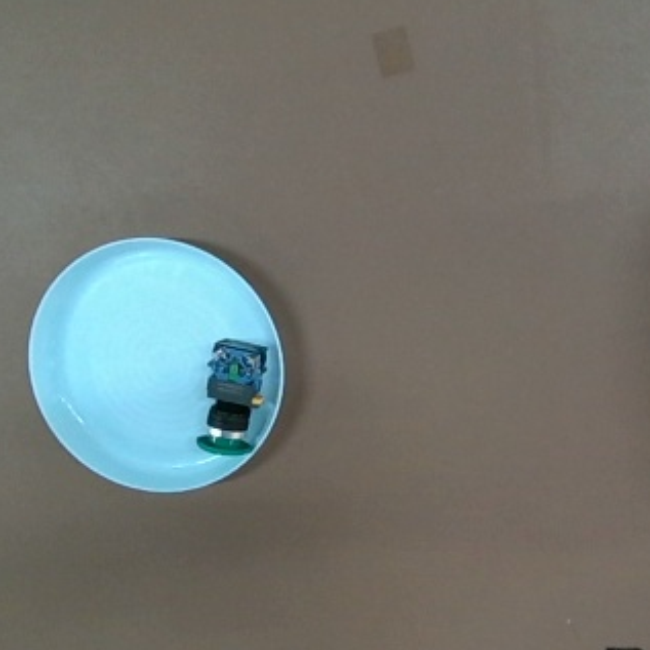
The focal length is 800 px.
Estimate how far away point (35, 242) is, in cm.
56.9
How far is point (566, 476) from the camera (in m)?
0.58
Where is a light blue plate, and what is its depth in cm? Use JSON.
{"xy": [134, 316], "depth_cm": 57.4}
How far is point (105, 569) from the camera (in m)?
0.61
